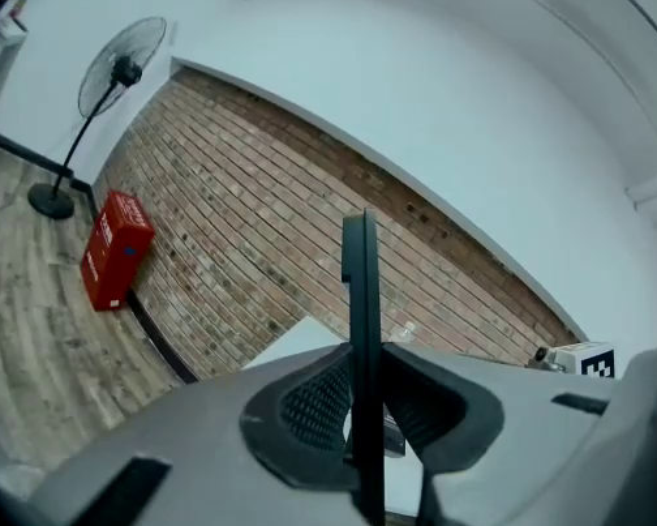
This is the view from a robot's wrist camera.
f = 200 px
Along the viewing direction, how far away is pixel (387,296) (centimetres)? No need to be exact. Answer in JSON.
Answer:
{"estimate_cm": 78}
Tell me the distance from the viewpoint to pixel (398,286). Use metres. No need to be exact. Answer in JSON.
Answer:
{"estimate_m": 0.78}
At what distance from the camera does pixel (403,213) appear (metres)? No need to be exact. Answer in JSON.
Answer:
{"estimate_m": 0.79}
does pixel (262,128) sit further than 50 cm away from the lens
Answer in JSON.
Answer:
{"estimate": true}
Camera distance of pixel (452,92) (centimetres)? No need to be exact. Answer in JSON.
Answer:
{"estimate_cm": 64}
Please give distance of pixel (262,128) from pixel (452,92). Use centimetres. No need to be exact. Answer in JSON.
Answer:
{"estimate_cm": 100}
